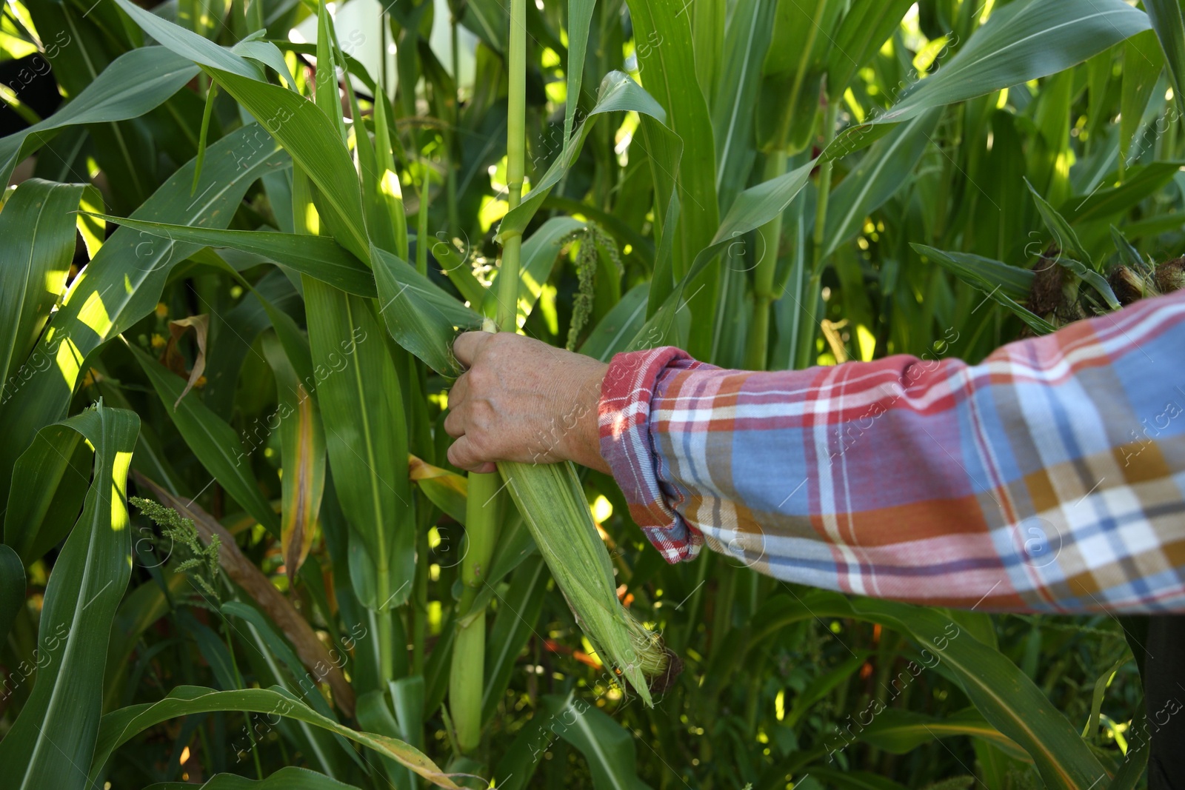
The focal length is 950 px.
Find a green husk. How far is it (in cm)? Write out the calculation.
Location: (586, 572)
Opposite edges: (524, 463), (652, 705)
Size in pixels = √((652 − 524)² + (705 − 463)²) = 274 px
Real size ≈ 17.7 cm
Distance = focal length × real size / size in pixels = 950 × 17.7 / 274 = 61.4 cm
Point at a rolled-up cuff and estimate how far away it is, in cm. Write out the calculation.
Location: (639, 448)
Opposite edges: (622, 353), (667, 562)
Size in pixels = √((667 − 622)² + (562 − 353)²) = 214 px
Real size ≈ 12.5 cm
Distance = focal length × real size / size in pixels = 950 × 12.5 / 214 = 55.5 cm
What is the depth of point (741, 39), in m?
0.786
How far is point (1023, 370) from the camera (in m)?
0.458
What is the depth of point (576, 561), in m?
0.608
